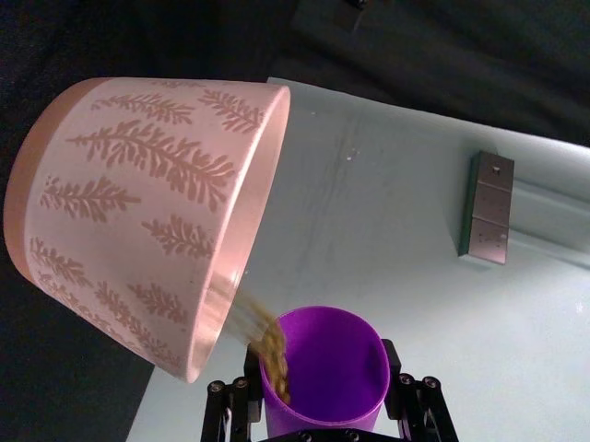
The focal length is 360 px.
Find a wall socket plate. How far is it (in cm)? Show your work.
Pixel: (486, 208)
Edge pixels: (465, 204), (509, 210)
Span in the image = sqrt((509 - 465)^2 + (210 - 204)^2) = 44 px
Real span: about 9.4 cm
Distance = focal length * real span / span in the image = 360 * 9.4 / 44 = 76.9 cm
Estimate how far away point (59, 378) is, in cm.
20.4
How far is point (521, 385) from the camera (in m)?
0.727
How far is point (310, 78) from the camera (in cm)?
77.2
